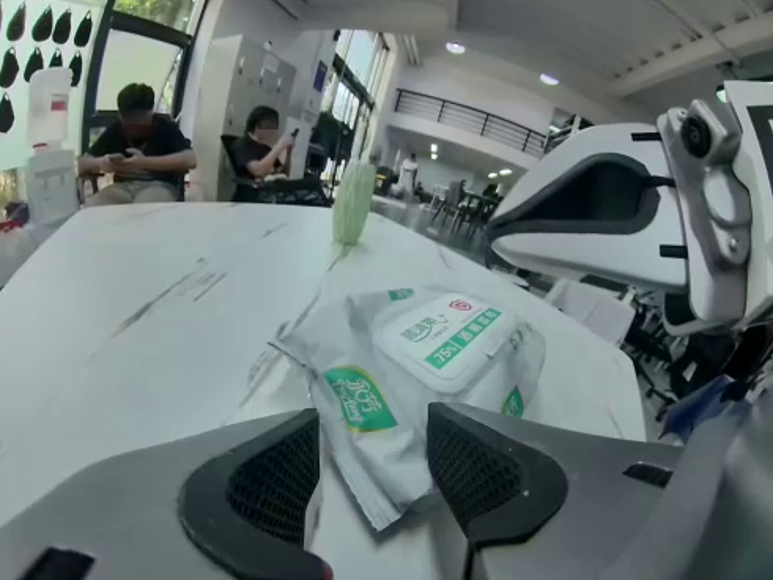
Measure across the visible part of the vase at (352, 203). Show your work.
True size ~ 5.7 cm
Opposite edges: (334, 199), (371, 208)
Apparent size = sqrt((371 - 334)**2 + (208 - 199)**2) = 38 px
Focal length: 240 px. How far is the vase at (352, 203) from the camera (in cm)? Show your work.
Depth = focal length * true size / apparent size = 240 * 5.7 / 38 = 36.0 cm
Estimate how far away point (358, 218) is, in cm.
35.3
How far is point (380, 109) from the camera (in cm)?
508.4
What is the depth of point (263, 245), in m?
0.297
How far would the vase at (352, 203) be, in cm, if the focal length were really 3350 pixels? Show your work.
Depth = focal length * true size / apparent size = 3350 * 5.7 / 38 = 502.5 cm
